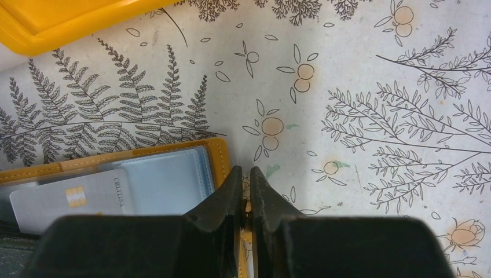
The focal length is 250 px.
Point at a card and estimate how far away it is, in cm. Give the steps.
Position in the image: (91, 194)
Edge pixels: (15, 214), (129, 190)
Apparent size = sqrt((129 - 15)^2 + (214 - 190)^2) = 116 px
Physical size: about 6.5 cm
Distance = focal length * physical size / apparent size = 250 * 6.5 / 116 = 14.0 cm
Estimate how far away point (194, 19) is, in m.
0.145
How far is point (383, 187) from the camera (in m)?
0.149
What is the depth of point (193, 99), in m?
0.150
